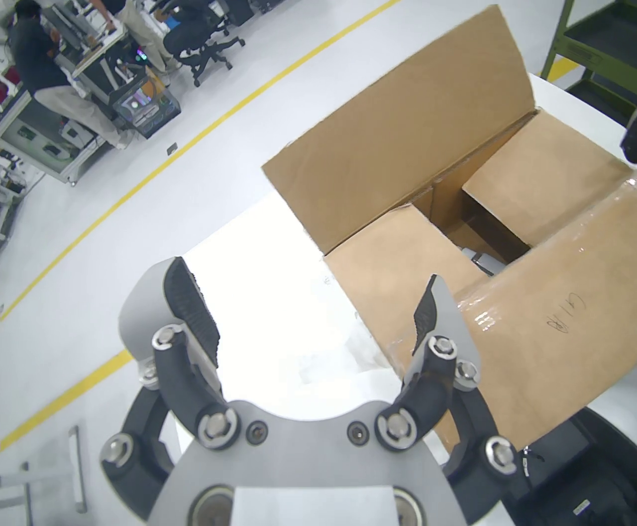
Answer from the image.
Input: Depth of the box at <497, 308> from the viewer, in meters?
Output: 0.20 meters
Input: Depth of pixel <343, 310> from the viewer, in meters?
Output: 0.42 meters
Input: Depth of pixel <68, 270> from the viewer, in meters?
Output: 1.97 meters
